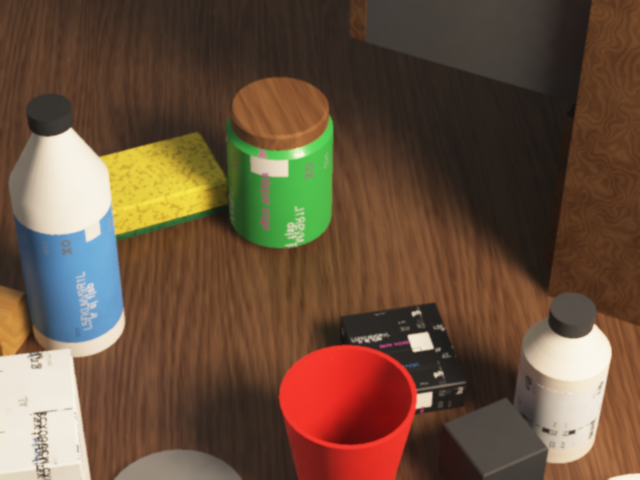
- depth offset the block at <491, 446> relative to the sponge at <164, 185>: -8.6 in
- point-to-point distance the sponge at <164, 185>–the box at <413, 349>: 10.2 in
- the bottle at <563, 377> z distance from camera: 40.1 in
